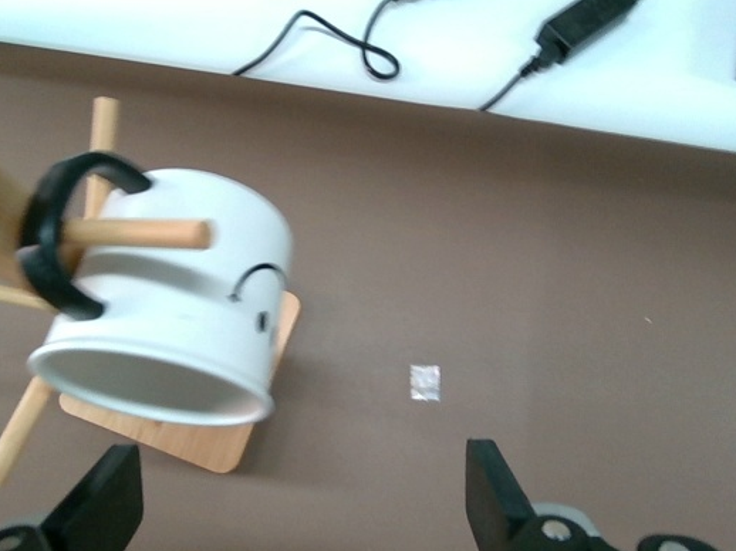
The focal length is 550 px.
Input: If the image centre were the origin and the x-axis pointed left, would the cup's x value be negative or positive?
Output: positive
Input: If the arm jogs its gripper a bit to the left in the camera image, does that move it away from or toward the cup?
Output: toward
